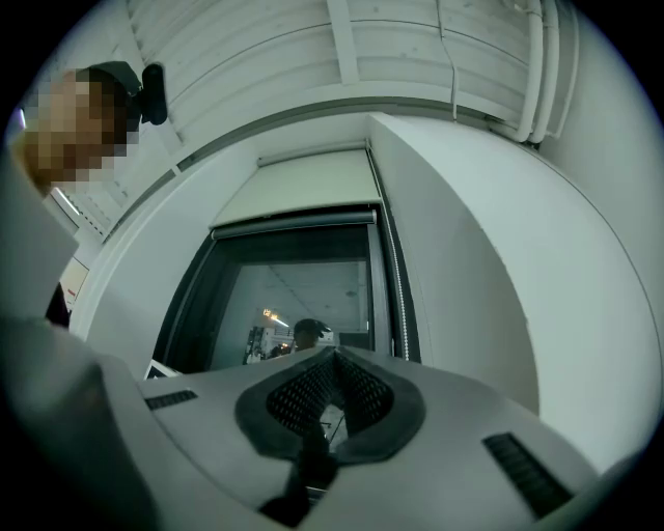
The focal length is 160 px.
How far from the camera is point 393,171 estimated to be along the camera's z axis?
15.77 inches

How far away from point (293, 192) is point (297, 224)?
19.4 cm

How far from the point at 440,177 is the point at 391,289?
25.1 cm

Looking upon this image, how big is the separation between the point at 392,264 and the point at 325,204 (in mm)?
311

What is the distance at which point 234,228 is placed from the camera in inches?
22.40

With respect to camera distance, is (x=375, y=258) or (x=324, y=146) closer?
(x=375, y=258)

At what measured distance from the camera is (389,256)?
0.38m

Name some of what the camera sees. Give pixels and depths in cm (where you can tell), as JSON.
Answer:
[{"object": "roller blind", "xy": [302, 187], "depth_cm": 62.3}, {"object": "bead chain", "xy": [400, 296]}]

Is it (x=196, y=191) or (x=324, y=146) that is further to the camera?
(x=324, y=146)

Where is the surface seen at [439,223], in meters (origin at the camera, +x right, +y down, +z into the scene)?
(0.147, -0.060, 0.192)

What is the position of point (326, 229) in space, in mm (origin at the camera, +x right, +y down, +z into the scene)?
(-27, -128, 538)

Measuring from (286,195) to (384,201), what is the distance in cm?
39.0

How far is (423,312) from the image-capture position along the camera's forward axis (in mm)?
251

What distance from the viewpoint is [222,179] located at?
65.6cm

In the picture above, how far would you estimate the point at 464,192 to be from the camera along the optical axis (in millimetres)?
140

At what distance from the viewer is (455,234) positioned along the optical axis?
6.06 inches

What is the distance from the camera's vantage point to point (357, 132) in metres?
0.77

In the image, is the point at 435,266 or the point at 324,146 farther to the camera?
the point at 324,146
